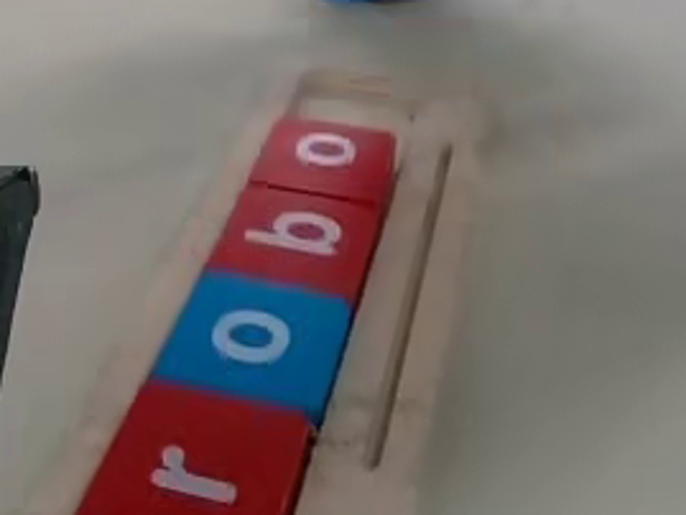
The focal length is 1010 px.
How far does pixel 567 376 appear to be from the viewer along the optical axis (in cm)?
21.5

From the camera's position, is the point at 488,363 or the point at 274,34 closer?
the point at 488,363

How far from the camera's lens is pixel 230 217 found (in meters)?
0.226

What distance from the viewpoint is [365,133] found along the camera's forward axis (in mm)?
260

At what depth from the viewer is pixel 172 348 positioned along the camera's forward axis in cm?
19.1

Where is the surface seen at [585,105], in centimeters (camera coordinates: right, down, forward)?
(7.2, -4.5, 30.0)

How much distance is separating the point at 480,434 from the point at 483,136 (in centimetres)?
10.7

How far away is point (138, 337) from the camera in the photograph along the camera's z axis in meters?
0.205

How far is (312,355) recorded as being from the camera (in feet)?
0.637

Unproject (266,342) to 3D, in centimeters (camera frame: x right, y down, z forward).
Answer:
(-1.5, 1.6, 19.5)

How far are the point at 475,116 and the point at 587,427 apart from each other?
11.4 centimetres

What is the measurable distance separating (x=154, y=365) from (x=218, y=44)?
0.516 feet

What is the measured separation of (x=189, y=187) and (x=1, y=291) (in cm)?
16.8

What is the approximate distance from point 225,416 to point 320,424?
0.67 inches

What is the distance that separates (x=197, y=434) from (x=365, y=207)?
0.077 m

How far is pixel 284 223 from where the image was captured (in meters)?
0.227

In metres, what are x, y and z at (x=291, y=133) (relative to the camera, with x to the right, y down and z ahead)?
(-0.013, -0.032, 0.256)

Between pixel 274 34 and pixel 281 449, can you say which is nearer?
pixel 281 449

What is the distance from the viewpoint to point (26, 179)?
102mm

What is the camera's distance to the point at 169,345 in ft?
0.627
